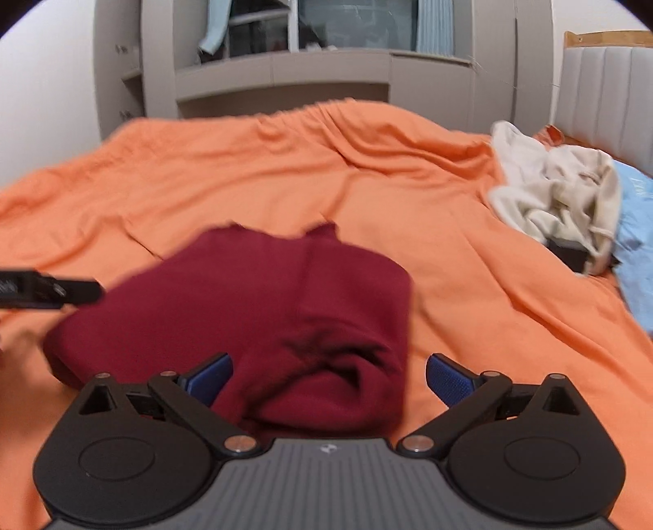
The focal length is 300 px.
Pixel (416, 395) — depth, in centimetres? 20.1 cm.
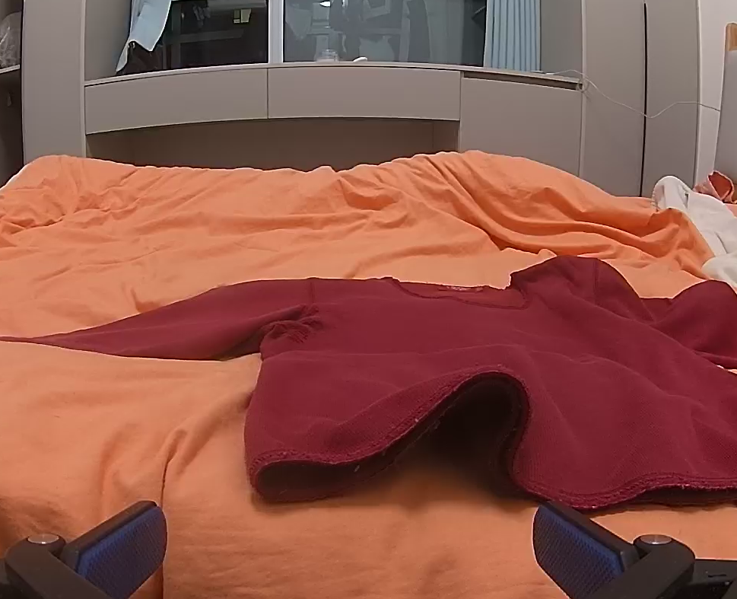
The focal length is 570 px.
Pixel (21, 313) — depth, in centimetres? 56.2 cm.
